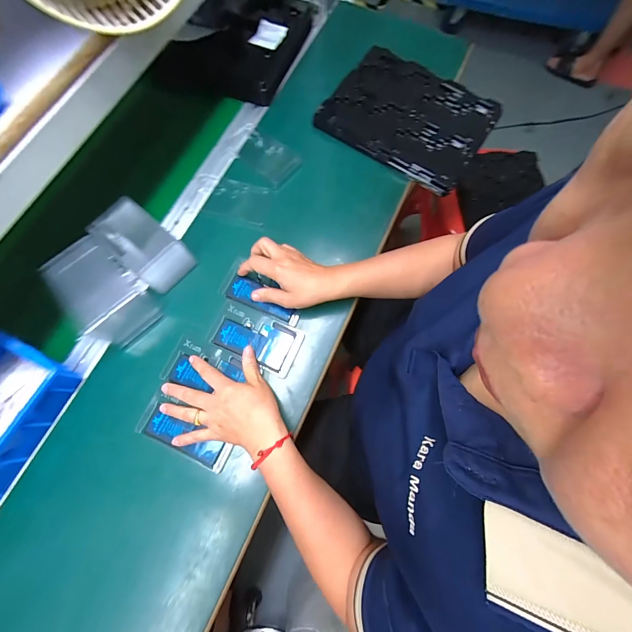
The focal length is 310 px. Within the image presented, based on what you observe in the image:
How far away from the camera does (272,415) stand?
0.382m

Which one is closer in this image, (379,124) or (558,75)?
(379,124)

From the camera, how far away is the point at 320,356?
0.454 meters

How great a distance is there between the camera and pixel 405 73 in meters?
0.569

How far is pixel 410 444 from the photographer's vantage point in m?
0.266

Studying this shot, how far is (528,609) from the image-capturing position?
14.9cm

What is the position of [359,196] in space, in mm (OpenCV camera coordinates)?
(77, -212, 553)

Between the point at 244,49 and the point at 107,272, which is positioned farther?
the point at 244,49

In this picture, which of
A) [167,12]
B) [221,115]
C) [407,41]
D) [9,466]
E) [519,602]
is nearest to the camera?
[519,602]

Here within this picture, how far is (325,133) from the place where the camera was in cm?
56.6

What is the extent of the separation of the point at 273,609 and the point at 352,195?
3.784 feet

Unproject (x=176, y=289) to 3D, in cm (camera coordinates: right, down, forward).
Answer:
(-21.0, -4.1, 47.3)

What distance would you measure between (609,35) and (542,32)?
0.236 meters

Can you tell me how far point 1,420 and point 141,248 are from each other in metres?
0.276

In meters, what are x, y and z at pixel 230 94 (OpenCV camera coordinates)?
(-0.157, -0.409, 0.578)

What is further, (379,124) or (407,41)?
(407,41)

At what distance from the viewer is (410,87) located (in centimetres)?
56.6

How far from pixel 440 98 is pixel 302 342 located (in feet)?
1.637

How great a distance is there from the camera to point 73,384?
1.383 ft

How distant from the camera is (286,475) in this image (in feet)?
1.188

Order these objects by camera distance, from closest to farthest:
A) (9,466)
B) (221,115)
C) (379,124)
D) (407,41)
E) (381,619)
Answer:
(381,619) → (9,466) → (379,124) → (221,115) → (407,41)

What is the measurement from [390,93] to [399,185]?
17.4cm

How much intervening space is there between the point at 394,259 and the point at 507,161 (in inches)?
24.44
